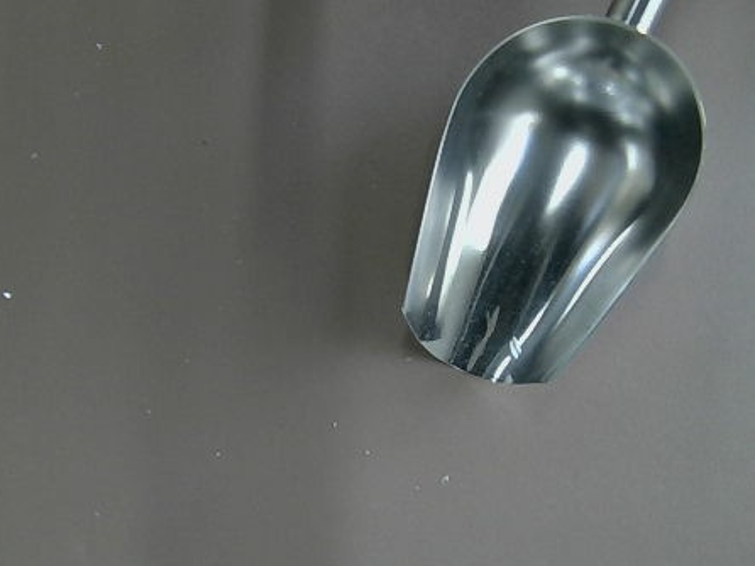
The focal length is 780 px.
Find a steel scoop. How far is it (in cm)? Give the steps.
Position in the image: (556, 219)
Endpoints: (449, 117), (693, 184)
Size in the image = sqrt((693 - 449)**2 + (184 - 117)**2) = 253 px
True size ~ 9.6 cm
Depth = focal length * true size / size in the image = 780 * 9.6 / 253 = 29.6 cm
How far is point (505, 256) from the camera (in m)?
0.320
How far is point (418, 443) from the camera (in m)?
0.343
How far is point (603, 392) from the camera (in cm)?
33.8
